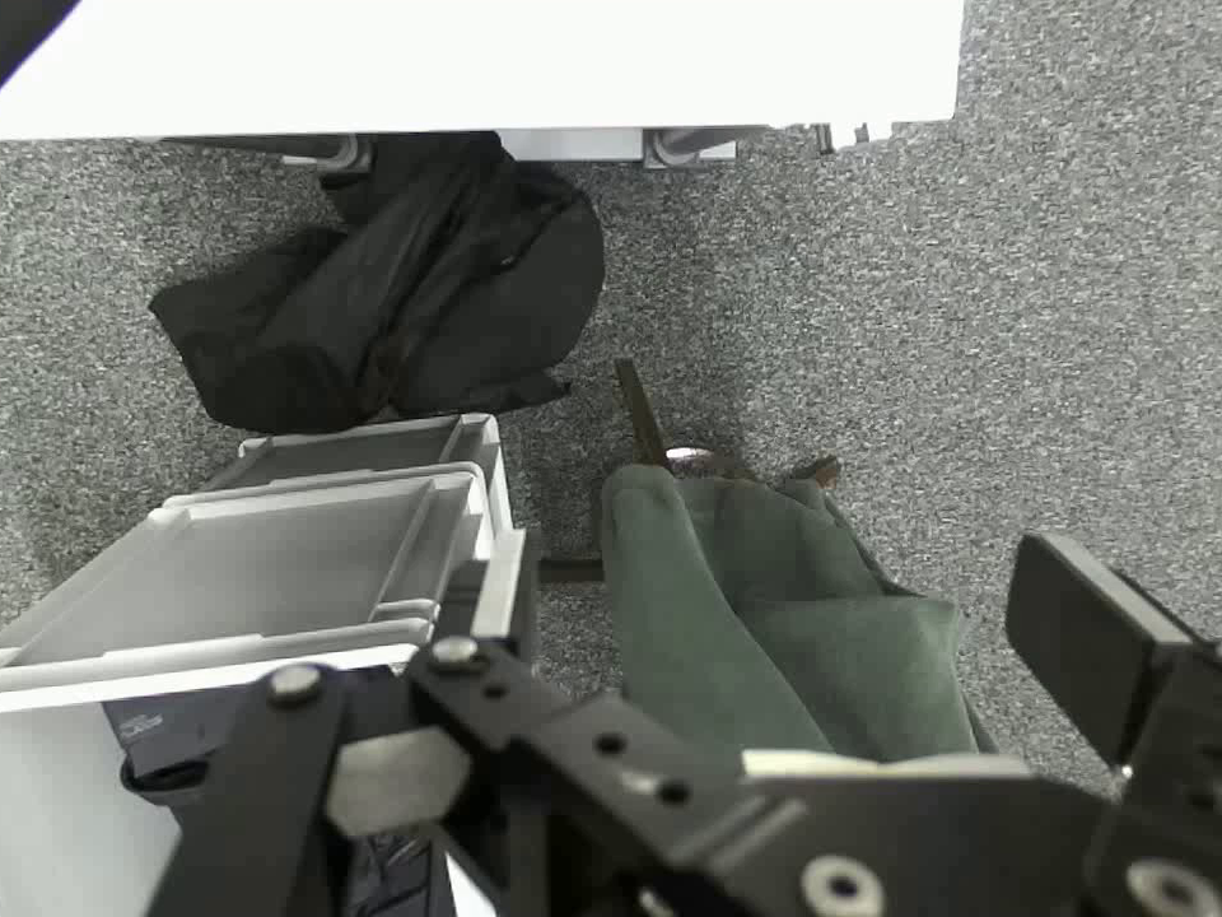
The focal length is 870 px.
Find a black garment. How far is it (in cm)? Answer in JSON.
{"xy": [396, 299], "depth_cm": 109.0}
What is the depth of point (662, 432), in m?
1.365
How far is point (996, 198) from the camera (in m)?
1.285
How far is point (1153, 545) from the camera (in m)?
1.465
